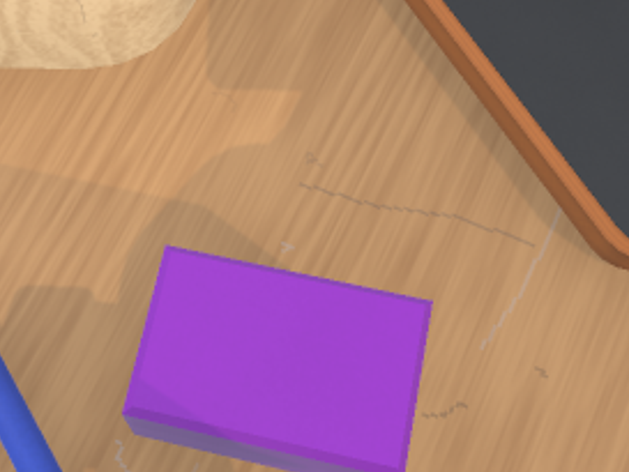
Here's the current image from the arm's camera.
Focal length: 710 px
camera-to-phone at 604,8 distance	16.6 cm
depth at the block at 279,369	10.8 cm
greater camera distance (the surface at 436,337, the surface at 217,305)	the surface at 436,337
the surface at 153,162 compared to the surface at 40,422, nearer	the surface at 40,422
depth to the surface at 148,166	14.7 cm
